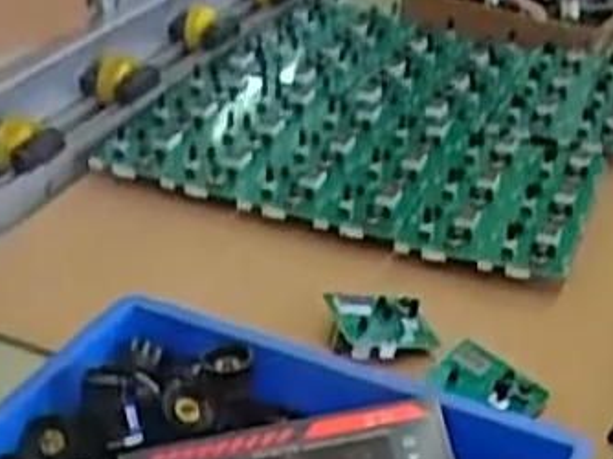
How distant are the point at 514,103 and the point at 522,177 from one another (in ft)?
0.469

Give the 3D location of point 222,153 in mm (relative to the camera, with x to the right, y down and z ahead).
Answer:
(-69, -63, 1049)

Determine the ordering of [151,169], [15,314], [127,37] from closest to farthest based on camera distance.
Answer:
[15,314] < [151,169] < [127,37]

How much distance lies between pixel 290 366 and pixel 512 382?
15.9 cm

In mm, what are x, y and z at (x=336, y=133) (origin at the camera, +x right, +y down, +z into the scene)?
(27, -85, 1106)

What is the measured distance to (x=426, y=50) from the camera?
50.45 inches

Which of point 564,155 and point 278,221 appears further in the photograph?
point 564,155

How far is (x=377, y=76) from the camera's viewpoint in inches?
47.94

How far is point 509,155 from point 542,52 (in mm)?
241

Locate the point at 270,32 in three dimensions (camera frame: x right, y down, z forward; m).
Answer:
(-0.036, -0.199, 1.279)

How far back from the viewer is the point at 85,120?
1068 millimetres

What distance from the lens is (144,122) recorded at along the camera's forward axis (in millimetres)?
1076

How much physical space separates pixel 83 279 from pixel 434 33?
0.542 metres

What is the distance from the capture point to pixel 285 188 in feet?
3.275

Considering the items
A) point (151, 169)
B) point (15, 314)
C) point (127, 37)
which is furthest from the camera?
point (127, 37)

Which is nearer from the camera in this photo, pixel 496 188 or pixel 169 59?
pixel 496 188

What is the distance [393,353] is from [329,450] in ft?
0.563

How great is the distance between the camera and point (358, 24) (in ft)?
4.411

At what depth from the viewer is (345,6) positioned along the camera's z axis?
4.553 feet

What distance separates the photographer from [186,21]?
1.229m

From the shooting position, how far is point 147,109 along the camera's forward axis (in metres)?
1.088

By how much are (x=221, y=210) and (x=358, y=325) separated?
8.17 inches
